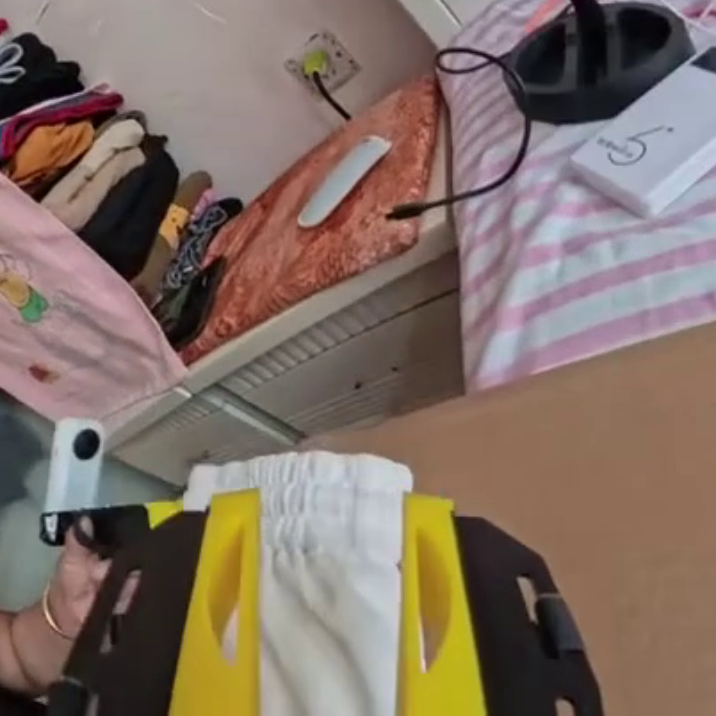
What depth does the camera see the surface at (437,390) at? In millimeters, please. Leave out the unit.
1185
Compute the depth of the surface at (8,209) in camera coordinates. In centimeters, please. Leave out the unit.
103.1
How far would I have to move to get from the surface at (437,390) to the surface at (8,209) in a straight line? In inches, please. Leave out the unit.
44.4
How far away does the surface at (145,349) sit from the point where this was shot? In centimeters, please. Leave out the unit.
124.4
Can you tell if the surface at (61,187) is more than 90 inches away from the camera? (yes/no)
no
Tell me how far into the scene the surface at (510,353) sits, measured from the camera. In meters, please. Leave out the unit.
0.487
